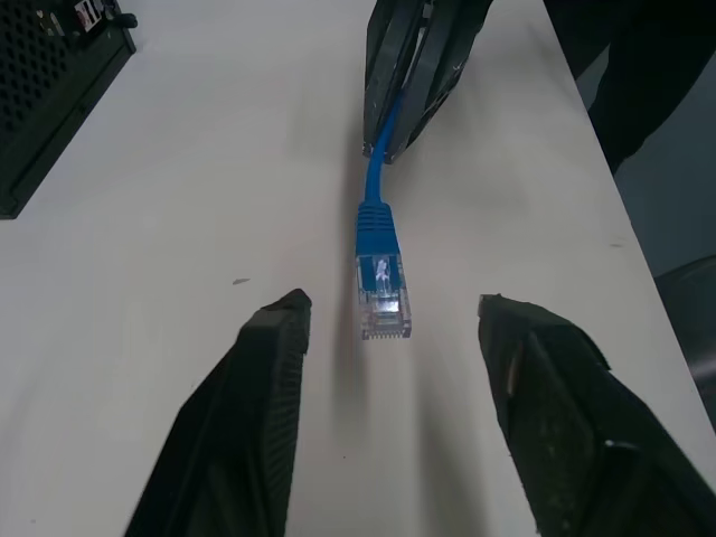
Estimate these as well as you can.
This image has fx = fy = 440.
<question>What distance is there between point (368, 49) and point (557, 229) in inches?</question>
<answer>4.5 inches</answer>
<question>What distance is there between point (395, 364) and point (542, 434) in inches?</question>
<answer>3.4 inches</answer>
<question>What distance is there between point (145, 44) and point (46, 77) in inches?</question>
<answer>4.7 inches</answer>
<question>Roughly how much farther back than point (542, 434) is point (46, 77) in inches?</question>
<answer>6.5 inches</answer>
<question>Which of point (557, 229) and point (368, 49) is at the front, depth-wise?</question>
<answer>point (368, 49)</answer>
<question>what is distance of point (145, 44) to the camera
Measure in inches.</question>
<answer>13.1 inches</answer>
<question>How far back from the lens is point (395, 364) in inches?</question>
<answer>6.2 inches</answer>
<question>How far from the camera would you say point (546, 55) is in inches?</question>
<answer>11.7 inches</answer>
